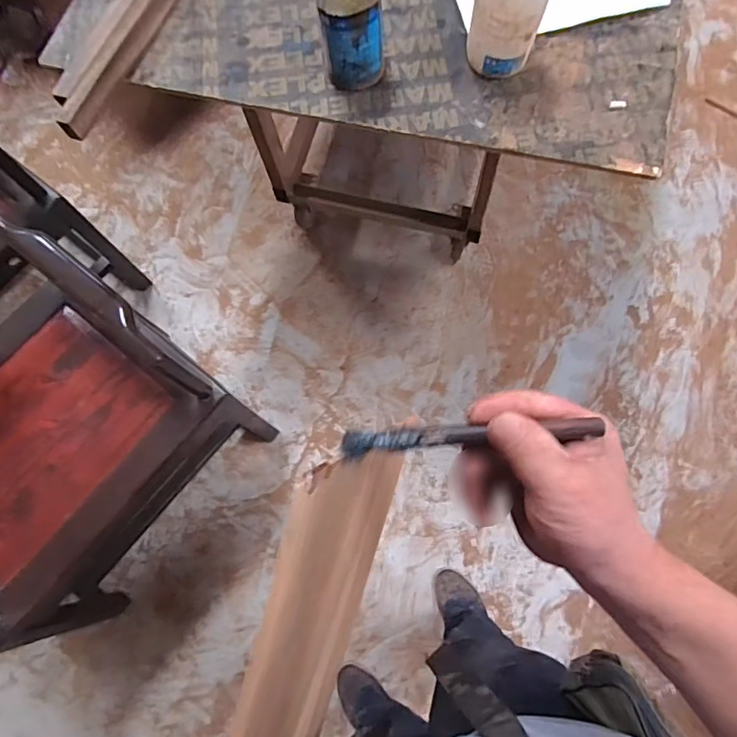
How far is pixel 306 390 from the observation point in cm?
138.2

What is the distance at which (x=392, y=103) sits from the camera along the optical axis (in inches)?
27.35

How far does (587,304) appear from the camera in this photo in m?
1.40

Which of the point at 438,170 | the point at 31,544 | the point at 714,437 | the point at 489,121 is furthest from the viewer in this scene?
the point at 438,170

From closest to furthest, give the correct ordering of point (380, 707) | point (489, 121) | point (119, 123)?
point (489, 121)
point (380, 707)
point (119, 123)

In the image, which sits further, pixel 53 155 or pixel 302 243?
pixel 53 155

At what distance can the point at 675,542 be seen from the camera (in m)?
1.22

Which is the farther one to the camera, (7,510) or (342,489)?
(7,510)

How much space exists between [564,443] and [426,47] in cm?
68.1

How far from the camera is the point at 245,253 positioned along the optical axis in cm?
152.5

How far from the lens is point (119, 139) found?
165.7 centimetres

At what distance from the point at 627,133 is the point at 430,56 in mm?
296

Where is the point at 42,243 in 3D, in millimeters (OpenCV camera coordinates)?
(-535, -205, 833)

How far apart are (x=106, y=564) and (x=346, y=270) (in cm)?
98.6

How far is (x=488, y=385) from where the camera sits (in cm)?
136.8

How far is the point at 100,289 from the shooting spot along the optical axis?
797mm

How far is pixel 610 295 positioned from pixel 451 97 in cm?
93.4

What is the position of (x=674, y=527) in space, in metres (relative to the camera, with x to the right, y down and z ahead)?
(0.761, 0.394, 1.220)

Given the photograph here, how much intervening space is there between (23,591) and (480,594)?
0.94 m

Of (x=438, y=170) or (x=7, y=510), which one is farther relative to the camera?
(x=438, y=170)

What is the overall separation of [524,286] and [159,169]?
3.998ft

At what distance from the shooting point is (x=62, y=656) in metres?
1.21

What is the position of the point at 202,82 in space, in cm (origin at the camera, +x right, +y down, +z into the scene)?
(-24.2, -41.8, 73.1)
